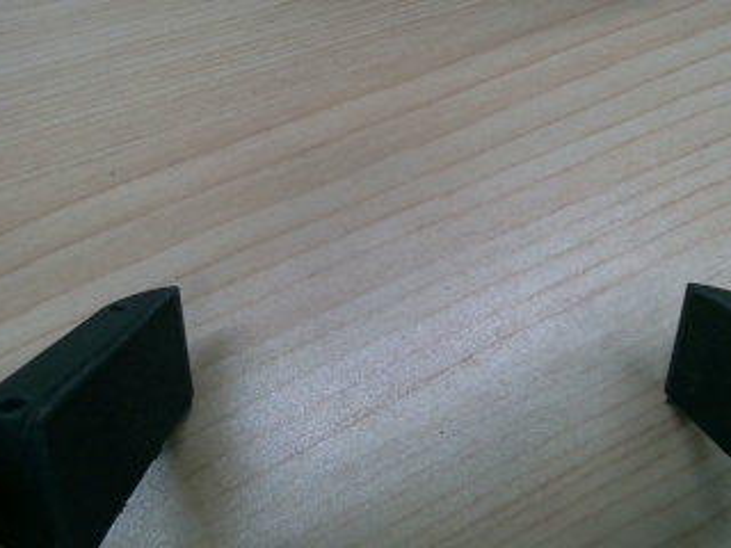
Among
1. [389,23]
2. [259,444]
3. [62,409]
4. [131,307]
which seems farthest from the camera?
[389,23]

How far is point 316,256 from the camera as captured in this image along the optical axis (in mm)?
147

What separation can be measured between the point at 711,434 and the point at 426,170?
0.344 feet

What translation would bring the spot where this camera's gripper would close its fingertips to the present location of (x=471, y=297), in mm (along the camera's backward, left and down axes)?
(-26, -18, -1)

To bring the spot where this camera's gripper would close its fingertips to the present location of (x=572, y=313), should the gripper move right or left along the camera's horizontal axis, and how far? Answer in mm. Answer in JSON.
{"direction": "right", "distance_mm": 46}

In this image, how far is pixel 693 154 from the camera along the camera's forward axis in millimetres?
160

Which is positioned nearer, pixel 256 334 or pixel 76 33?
pixel 256 334

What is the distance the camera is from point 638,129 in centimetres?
16.6

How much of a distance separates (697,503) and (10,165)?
224 millimetres

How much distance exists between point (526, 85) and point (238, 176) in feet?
0.349

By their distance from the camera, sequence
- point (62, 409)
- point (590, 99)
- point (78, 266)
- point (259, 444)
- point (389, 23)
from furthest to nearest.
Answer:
point (389, 23)
point (590, 99)
point (78, 266)
point (259, 444)
point (62, 409)

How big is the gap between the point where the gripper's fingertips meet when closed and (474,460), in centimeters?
4.1

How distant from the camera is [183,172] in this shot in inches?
6.44

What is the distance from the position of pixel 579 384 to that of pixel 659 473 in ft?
0.087

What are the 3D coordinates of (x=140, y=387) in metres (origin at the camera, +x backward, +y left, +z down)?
(-0.081, 0.036, 0.018)

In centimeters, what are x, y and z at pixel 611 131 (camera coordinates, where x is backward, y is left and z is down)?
(-16.6, -8.3, -4.8)

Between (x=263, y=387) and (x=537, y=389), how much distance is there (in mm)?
71

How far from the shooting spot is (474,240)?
0.485 ft

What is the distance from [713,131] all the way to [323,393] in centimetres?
15.6

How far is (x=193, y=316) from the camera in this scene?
140mm

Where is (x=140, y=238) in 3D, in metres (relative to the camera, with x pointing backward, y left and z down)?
(-0.152, 0.068, -0.011)

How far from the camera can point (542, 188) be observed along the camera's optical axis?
156 millimetres

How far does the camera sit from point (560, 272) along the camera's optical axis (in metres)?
0.142

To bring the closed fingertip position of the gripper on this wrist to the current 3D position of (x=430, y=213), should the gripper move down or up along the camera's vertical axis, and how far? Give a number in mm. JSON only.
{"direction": "up", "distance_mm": 26}

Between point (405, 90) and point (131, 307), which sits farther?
point (405, 90)

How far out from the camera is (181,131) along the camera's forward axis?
0.563ft
